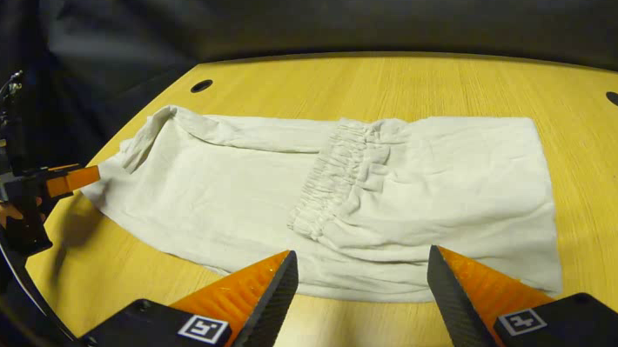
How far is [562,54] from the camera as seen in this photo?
0.34 metres

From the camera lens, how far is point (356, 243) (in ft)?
0.71

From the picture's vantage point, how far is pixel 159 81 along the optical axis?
0.66 meters

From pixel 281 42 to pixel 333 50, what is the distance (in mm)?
118

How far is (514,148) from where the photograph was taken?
9.08 inches

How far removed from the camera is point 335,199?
0.25m

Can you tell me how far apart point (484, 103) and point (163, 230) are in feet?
1.60

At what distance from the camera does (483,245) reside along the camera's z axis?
0.18 metres

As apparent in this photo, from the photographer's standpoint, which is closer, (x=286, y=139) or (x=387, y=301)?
(x=387, y=301)

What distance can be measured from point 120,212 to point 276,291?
36.4 cm

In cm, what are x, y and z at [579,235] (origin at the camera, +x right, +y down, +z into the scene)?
(25.4, 8.3, 17.2)

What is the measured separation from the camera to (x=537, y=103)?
0.31 m

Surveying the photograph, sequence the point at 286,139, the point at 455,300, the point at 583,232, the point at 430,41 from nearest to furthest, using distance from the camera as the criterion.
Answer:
the point at 455,300 → the point at 583,232 → the point at 286,139 → the point at 430,41

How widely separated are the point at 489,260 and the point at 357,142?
0.18 metres

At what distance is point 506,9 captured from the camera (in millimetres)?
323

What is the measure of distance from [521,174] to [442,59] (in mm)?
359

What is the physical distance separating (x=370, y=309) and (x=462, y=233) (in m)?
0.10

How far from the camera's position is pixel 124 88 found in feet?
1.98

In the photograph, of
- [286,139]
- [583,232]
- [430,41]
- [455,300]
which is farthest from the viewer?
[430,41]

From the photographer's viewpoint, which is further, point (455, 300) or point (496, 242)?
point (496, 242)

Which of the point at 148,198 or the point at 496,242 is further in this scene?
the point at 148,198

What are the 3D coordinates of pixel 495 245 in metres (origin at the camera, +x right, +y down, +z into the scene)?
(0.136, 0.068, 0.172)

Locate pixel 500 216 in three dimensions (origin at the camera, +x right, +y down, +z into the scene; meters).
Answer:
(0.155, 0.046, 0.190)
